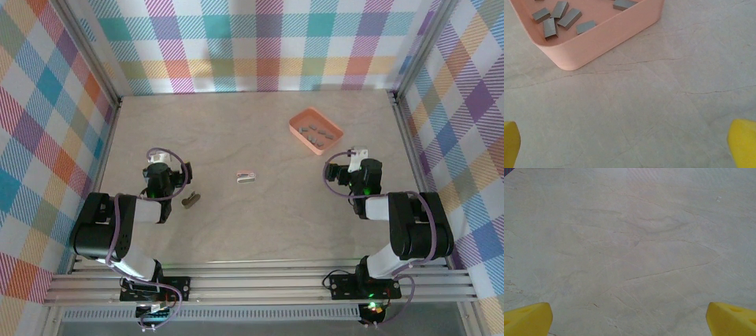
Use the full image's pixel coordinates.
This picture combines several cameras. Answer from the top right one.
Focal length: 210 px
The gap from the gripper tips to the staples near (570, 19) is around 16 centimetres.
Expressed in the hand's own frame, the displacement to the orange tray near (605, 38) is 1 centimetre to the left, 1 centimetre up and 9 centimetres forward.
